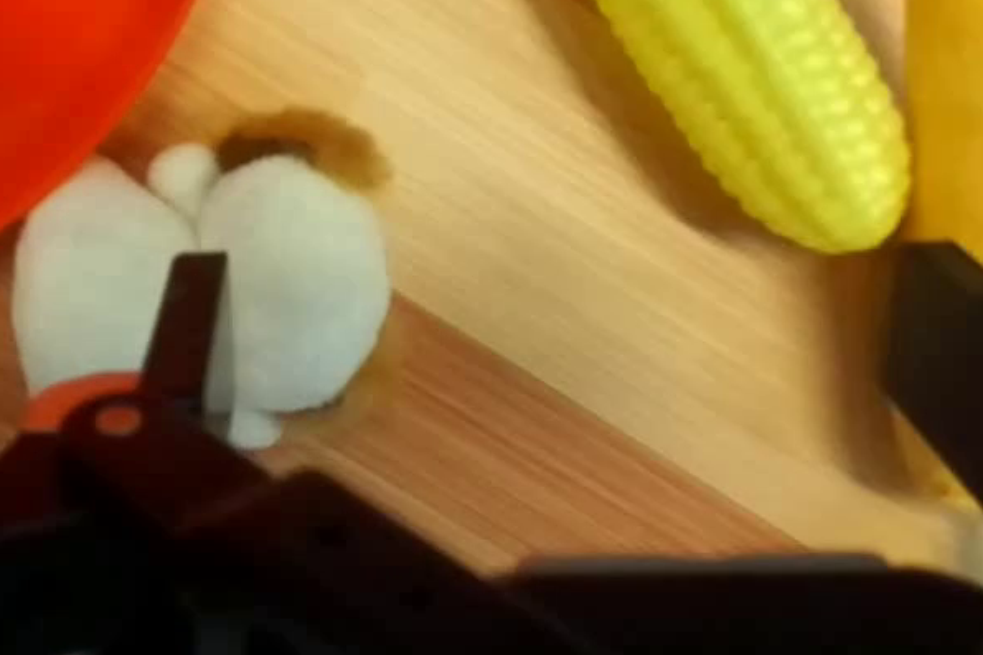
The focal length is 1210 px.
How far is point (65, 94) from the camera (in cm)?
20.7
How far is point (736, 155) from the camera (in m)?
0.21
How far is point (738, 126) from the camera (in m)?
0.20
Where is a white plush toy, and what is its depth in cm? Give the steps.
Position in the image: (261, 200)
Endpoints: (14, 290), (386, 275)
Size in pixels = sqrt((386 - 14)^2 + (290 - 275)^2) = 372 px
Real size ≈ 6.0 cm
Distance = focal length * real size / size in pixels = 1210 * 6.0 / 372 = 19.5 cm
